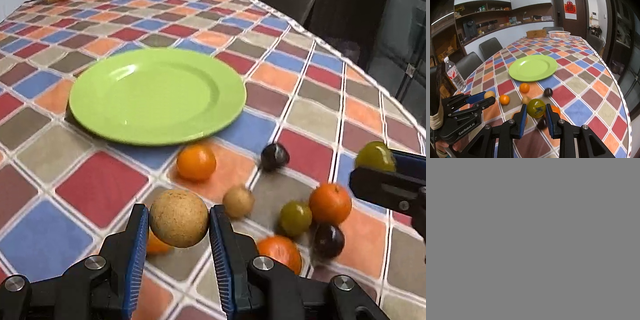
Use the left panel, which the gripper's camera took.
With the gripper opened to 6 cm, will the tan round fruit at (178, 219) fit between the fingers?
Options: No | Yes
Yes
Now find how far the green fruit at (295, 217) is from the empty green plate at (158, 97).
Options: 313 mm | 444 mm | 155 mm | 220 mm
220 mm
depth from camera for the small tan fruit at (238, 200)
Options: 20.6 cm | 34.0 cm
20.6 cm
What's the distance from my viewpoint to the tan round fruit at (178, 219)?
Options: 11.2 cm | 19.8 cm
11.2 cm
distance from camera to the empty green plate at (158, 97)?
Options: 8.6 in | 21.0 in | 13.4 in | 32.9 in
13.4 in
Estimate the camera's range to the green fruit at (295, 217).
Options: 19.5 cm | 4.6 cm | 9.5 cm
19.5 cm
